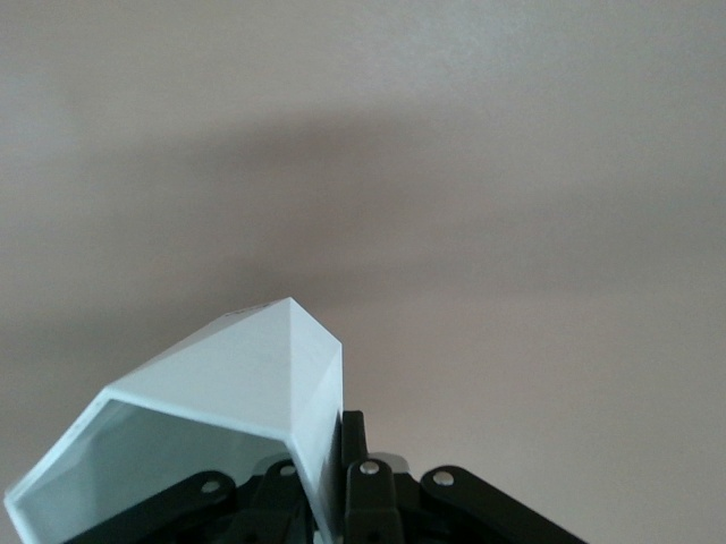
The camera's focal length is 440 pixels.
What's the z-distance of the spot at pixel (326,33) from the camera? Answer in millimetres. 266
depth of the spot at pixel (406,371)
Answer in millimetres. 360
What's the distance from my viewpoint to the spot at pixel (501,381)? Answer in millimetres. 360
Judge whether the spot at pixel (458,317) lies more than 200 mm away from the camera. Yes or no? yes
how far away is the spot at pixel (70,240) from the camera in this shot
Answer in millimetres. 325
What's the range from the camera to the spot at pixel (441,78)? Answer in millimetres. 274
Give me the range from the camera to the spot at pixel (611,341). Answer in millimetres. 343
how far is the spot at pixel (70,240) from the spot at pixel (501,381) in real life
Answer in millimetres. 353
